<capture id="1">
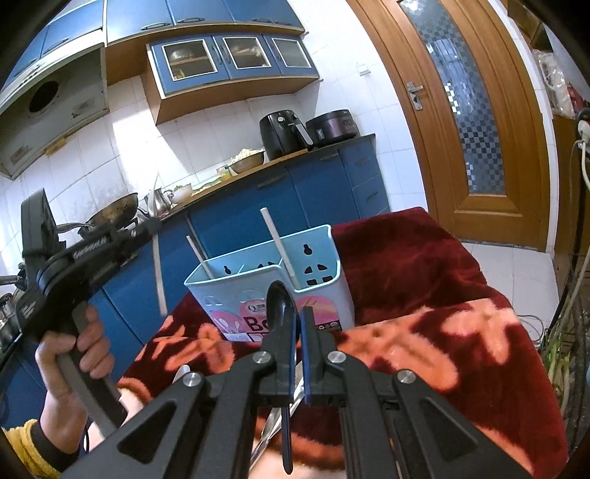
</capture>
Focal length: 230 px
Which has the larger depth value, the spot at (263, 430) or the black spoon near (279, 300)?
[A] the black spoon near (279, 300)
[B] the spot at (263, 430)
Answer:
[B]
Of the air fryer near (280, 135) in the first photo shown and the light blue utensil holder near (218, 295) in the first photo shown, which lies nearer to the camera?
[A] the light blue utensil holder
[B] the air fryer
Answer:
[A]
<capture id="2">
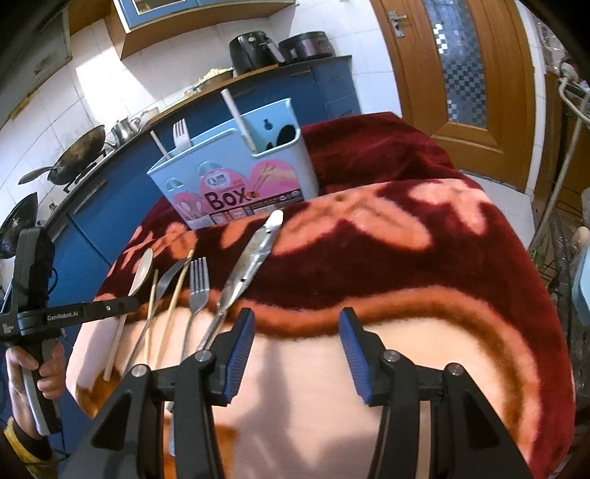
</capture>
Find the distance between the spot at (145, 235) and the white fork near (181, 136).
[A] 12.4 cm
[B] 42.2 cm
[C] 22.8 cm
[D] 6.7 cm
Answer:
[C]
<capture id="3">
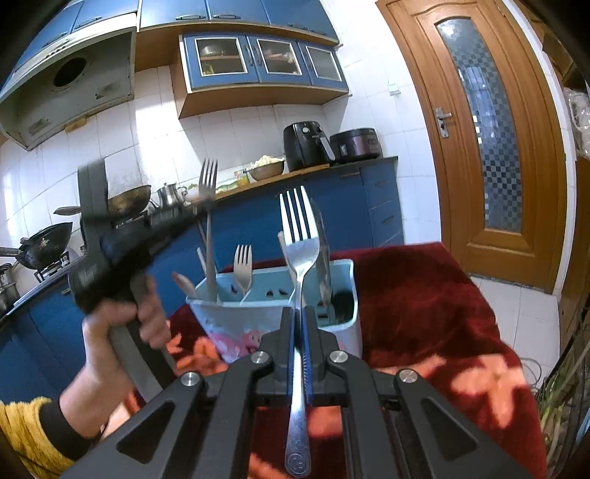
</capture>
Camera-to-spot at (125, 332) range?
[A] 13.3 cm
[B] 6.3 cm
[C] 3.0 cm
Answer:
[A]
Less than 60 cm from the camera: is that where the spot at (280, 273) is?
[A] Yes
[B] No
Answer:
[A]
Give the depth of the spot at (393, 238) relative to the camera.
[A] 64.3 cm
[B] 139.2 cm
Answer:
[B]
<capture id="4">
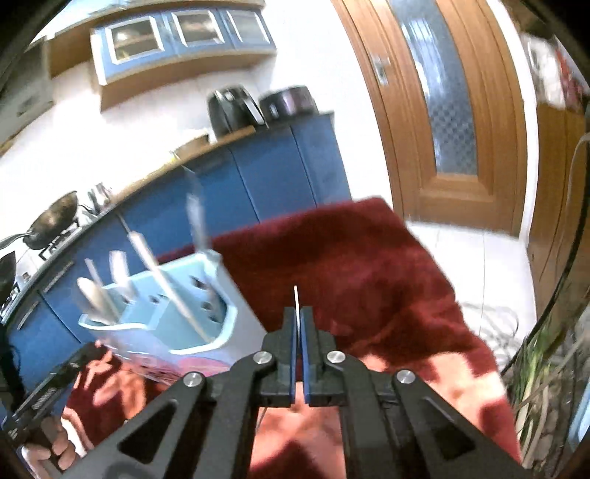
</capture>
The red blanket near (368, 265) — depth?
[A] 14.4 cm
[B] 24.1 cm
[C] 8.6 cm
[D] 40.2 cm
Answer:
[B]
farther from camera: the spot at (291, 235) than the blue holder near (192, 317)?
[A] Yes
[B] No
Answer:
[A]
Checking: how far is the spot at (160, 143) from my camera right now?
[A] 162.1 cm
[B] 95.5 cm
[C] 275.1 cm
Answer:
[B]
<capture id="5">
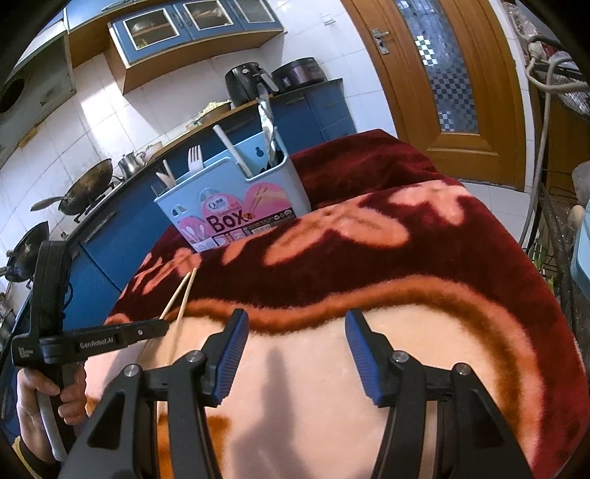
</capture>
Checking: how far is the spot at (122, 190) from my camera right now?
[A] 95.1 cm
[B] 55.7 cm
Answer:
[B]
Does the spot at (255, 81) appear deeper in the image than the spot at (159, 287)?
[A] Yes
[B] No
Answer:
[A]
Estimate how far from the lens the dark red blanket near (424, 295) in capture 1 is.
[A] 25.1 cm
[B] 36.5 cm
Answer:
[A]
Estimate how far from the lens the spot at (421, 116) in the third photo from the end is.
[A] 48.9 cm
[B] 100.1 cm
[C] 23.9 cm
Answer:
[B]
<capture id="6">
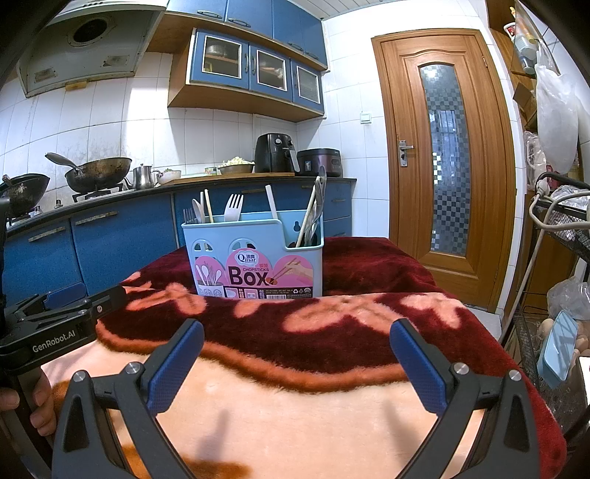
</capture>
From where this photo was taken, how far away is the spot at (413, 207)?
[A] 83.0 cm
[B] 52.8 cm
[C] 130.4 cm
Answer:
[C]
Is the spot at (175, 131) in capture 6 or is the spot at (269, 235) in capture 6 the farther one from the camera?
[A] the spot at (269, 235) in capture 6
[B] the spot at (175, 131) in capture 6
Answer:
[B]
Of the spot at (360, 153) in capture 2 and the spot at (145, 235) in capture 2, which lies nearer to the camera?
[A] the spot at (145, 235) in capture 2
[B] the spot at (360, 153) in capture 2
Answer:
[B]
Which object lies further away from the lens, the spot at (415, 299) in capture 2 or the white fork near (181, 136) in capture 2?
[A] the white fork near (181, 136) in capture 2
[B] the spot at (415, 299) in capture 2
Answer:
[A]
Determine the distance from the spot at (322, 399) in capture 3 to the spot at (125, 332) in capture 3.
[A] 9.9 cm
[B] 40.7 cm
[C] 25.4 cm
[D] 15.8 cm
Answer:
[D]
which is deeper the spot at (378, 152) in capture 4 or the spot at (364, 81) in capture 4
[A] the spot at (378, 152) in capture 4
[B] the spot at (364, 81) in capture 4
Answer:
[A]
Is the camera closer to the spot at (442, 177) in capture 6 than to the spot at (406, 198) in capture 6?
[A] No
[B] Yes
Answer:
[B]
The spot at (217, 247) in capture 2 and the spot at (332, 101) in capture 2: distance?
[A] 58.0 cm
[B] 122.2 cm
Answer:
[B]
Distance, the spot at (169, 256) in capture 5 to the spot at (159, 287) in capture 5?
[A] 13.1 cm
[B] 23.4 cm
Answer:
[A]
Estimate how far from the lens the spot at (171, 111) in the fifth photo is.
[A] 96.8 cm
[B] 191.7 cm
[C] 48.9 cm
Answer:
[A]
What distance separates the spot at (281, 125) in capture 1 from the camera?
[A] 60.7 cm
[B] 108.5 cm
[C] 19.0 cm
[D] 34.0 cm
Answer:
[B]
